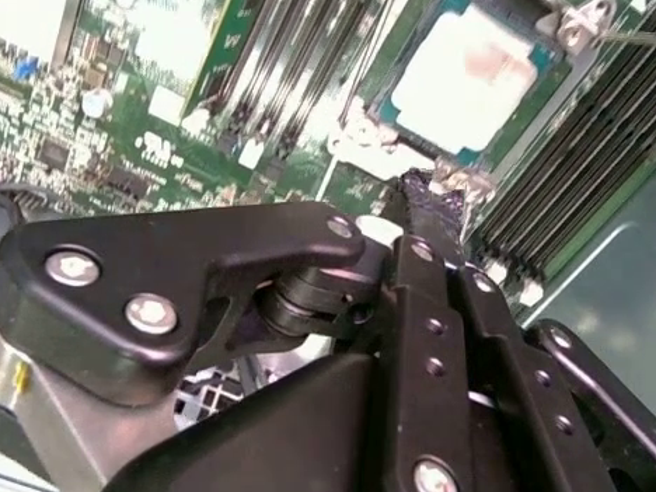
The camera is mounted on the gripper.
(1) Tell me: the spot at (480,362) or the spot at (620,296), which is nearer the camera?
Solution: the spot at (480,362)
(2) Please determine how far apart the spot at (480,362) and the spot at (341,317) are. No need to be exact.
Solution: 3 centimetres
(3) Say the depth of the spot at (65,289). No need to be exact.
Solution: 7 centimetres
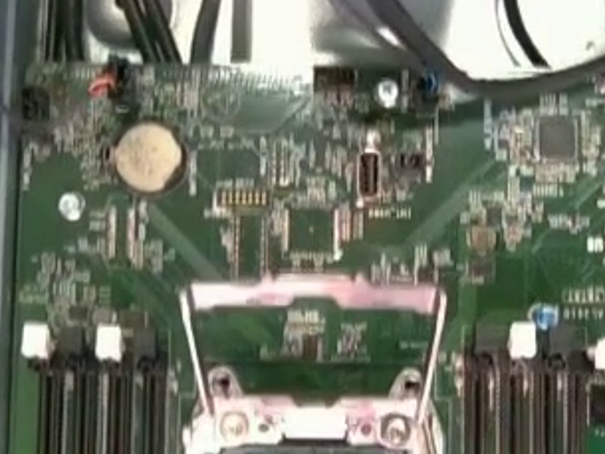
(4) Please determine how far apart the spot at (246,135) and the spot at (157,76) are. No need to be exact.
Solution: 3 centimetres
(5) Say the depth of the spot at (157,76). No need to be exact.
Solution: 24 centimetres
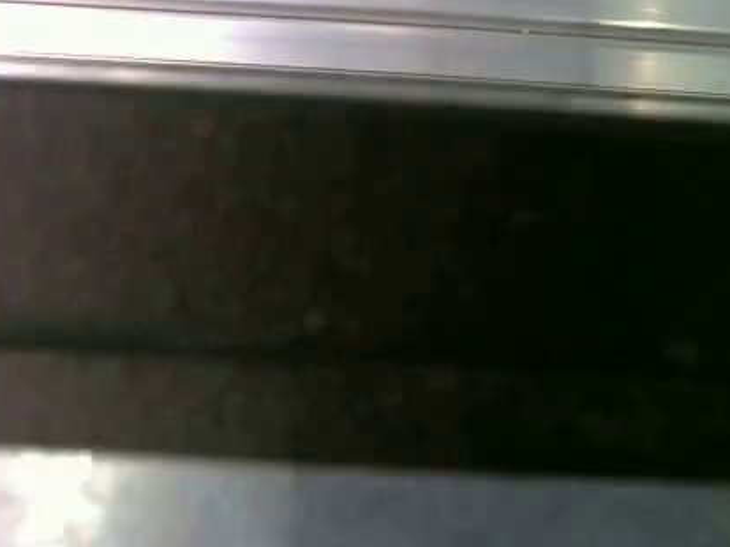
(6) Please determine how far apart the spot at (690,52) and the spot at (237,0) are. No need to be exact.
Solution: 13 centimetres
(7) Say the depth of the spot at (387,4). No need to be exact.
Solution: 20 centimetres
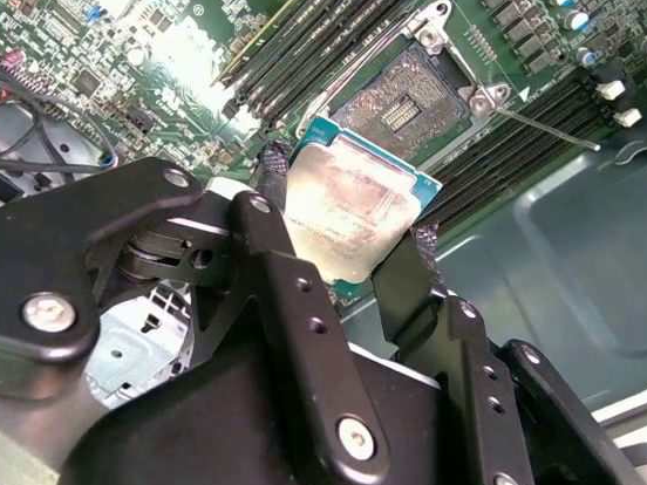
(8) Please determine how far apart the spot at (264,258) and the spot at (591,83) are. No need to be exact.
Solution: 23 centimetres
(9) Say the depth of the spot at (199,191). No need to be exact.
Solution: 11 centimetres
